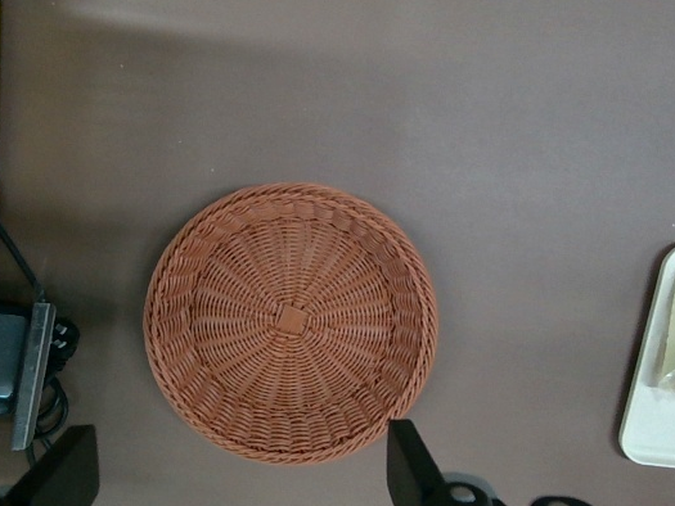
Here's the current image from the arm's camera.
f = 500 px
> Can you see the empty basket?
yep
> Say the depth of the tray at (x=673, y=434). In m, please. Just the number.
0.600
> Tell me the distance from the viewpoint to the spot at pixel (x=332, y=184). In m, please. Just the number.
0.538
